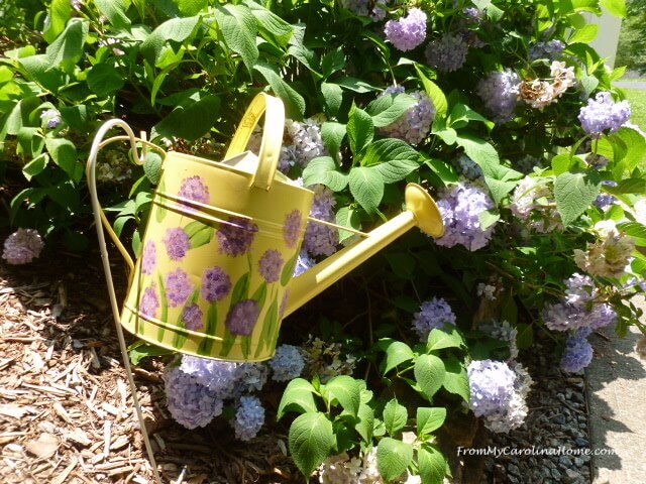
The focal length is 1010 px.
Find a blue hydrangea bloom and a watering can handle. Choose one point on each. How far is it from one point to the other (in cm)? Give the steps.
Blue hydrangea bloom: pixel (464, 217), depth ≈ 172.6 cm
Watering can handle: pixel (267, 136), depth ≈ 124.9 cm
Offset in the image plane ≈ 32.4 cm
Depth offset = 172.6 - 124.9 = 47.7 cm
Distance = √(offset in the image plane² + depth offset²) = √(32.4² + 47.7²) = 57.7 cm
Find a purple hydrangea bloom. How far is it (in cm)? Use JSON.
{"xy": [320, 231], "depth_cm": 172.7}
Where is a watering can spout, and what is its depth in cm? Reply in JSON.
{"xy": [366, 248], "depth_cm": 149.4}
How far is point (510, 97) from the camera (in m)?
1.93
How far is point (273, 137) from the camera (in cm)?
125.1
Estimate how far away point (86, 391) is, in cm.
176.0
